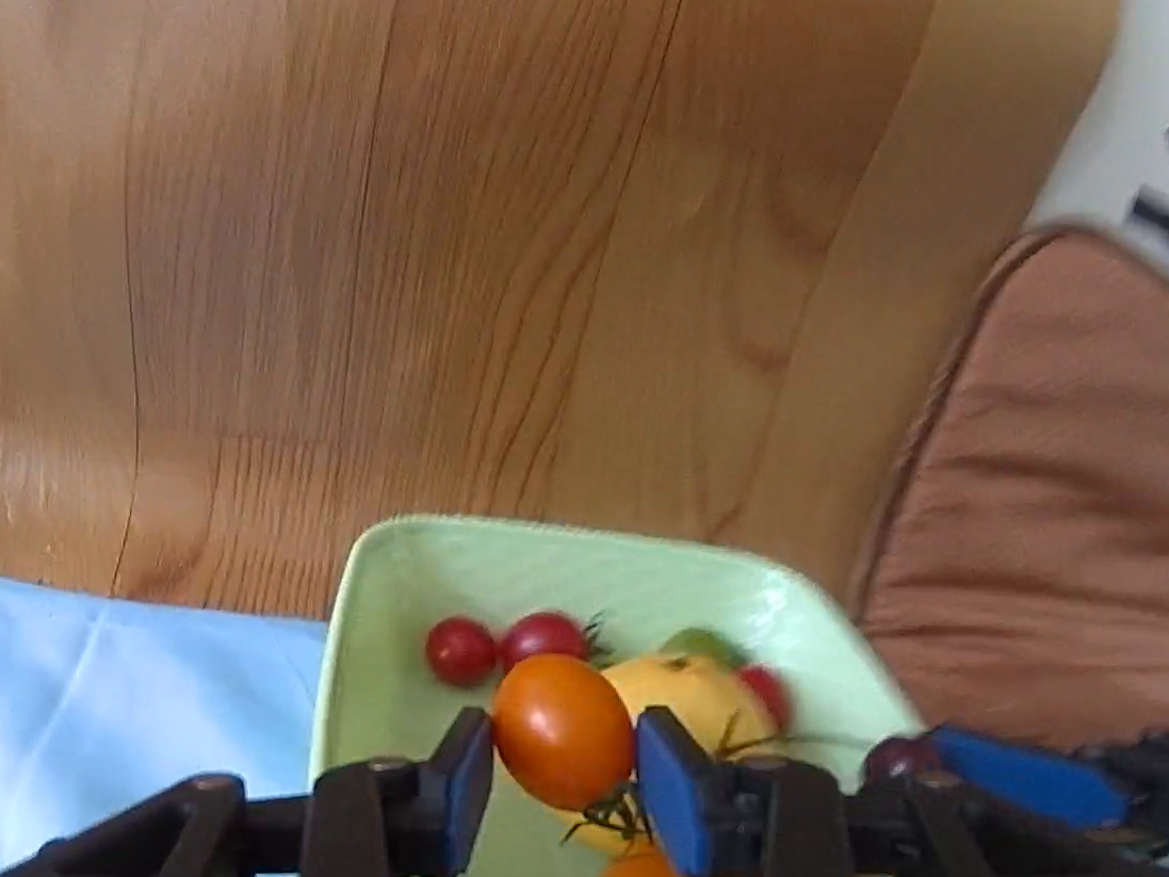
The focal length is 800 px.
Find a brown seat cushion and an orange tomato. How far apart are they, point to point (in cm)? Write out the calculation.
Brown seat cushion: at (1098, 466), depth ≈ 34.5 cm
Orange tomato: at (558, 720), depth ≈ 14.4 cm
Offset in the image plane ≈ 28.2 cm
Depth offset = 34.5 − 14.4 = 20.1 cm
Distance = √(offset in the image plane² + depth offset²) = √(28.2² + 20.1²) = 34.6 cm
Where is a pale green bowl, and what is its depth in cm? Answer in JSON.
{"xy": [417, 571], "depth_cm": 27.6}
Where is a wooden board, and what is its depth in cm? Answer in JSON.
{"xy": [250, 187], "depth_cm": 23.9}
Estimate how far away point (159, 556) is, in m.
0.292
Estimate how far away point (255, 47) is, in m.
0.209
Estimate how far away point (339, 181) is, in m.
0.244
